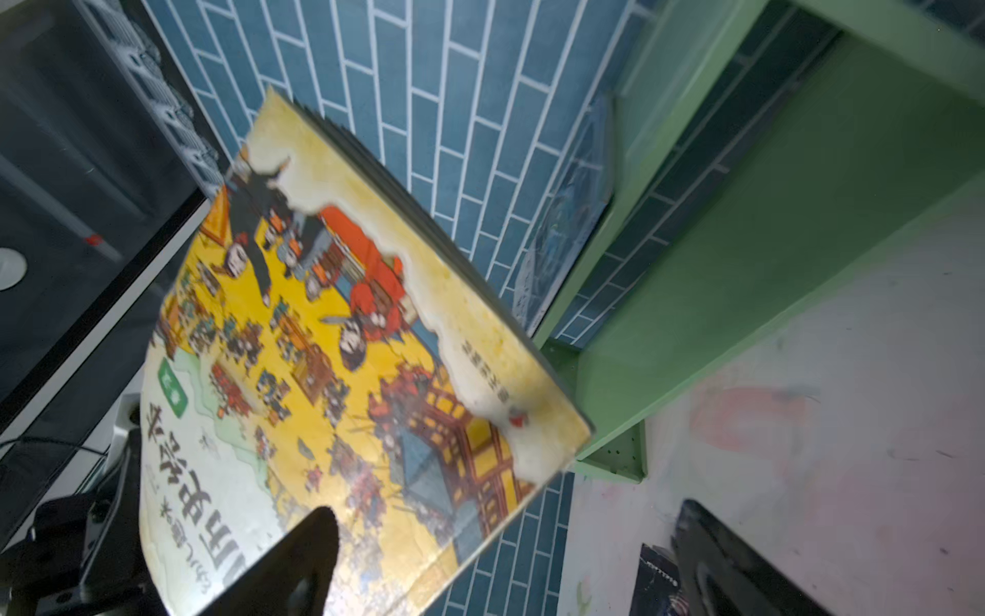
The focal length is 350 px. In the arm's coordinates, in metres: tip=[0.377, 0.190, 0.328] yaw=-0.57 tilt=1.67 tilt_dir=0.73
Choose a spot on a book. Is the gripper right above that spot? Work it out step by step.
Book: at (350, 383)
Spot straight below the gripper: (500, 516)
Gap right in the image ≈ 0.001 m
Gap up in the image ≈ 0.035 m
Image right, in the arm's axes = (cos(yaw), sin(yaw)) = (cos(-0.57), sin(-0.57)) = (0.842, -0.540)
Image up, in the arm's axes = (-sin(yaw), cos(yaw)) = (0.540, 0.842)
Move = gap right × image right + gap up × image up = 0.001 × (0.842, -0.540) + 0.035 × (0.540, 0.842) = (0.020, 0.029) m
Goal = tip + move = (0.377, 0.190) + (0.020, 0.029) = (0.397, 0.219) m
Length of the move = √(0.020² + 0.029²) = 0.035 m
Lined up (within 0.02 m)? 0.035 ≥ 0.02, so no
